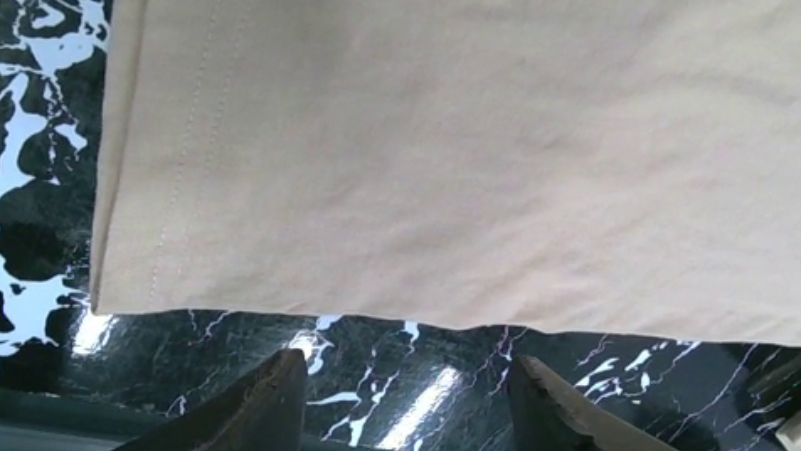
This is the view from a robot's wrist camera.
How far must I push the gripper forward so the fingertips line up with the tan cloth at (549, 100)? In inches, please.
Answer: 3.4 in more.
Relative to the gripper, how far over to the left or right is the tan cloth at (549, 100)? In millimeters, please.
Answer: Around 41 mm right.
